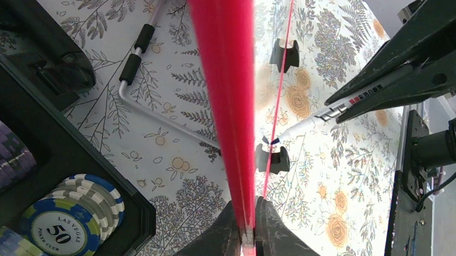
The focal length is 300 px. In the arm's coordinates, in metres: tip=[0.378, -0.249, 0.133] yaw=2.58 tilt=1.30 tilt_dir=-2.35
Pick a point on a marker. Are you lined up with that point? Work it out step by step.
Marker: at (338, 107)
Where the gripper would land if it went straight down: (159, 234)
Gap right in the image ≈ 0.083 m
Gap up in the image ≈ 0.089 m
Image right, in the arm's axes = (cos(yaw), sin(yaw)) = (cos(2.58), sin(2.58)) = (-0.846, 0.533)
Image up, in the arm's axes = (-sin(yaw), cos(yaw)) = (-0.533, -0.846)
Move = gap right × image right + gap up × image up = 0.083 × (-0.846, 0.533) + 0.089 × (-0.533, -0.846) = (-0.118, -0.031) m
New position = tip + move = (0.378, -0.249) + (-0.118, -0.031) = (0.260, -0.280) m
Distance to move = √((-0.118)² + (-0.031)²) = 0.122 m
Lined up (within 0.02 m)? 0.122 ≥ 0.02, so no
